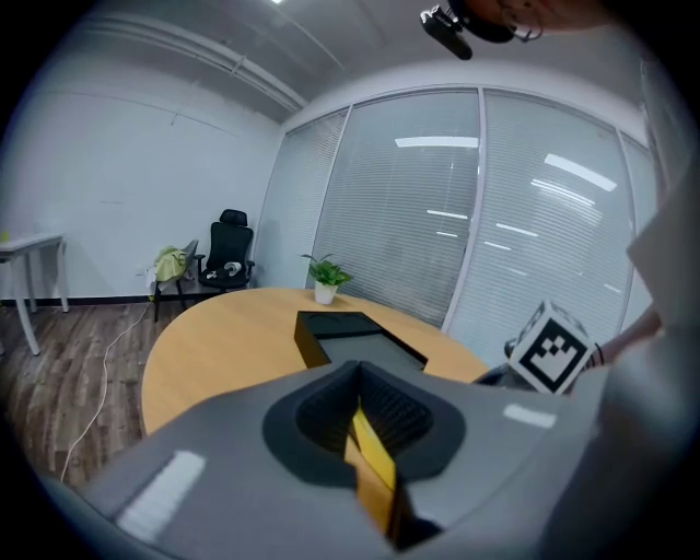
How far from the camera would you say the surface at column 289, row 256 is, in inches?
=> 59.7in
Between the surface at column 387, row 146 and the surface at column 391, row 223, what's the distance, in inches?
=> 23.6in
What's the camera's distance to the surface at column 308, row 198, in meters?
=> 1.374m
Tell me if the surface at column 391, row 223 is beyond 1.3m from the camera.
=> No
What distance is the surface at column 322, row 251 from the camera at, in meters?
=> 1.286m
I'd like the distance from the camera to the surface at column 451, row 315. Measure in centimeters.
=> 77.9cm
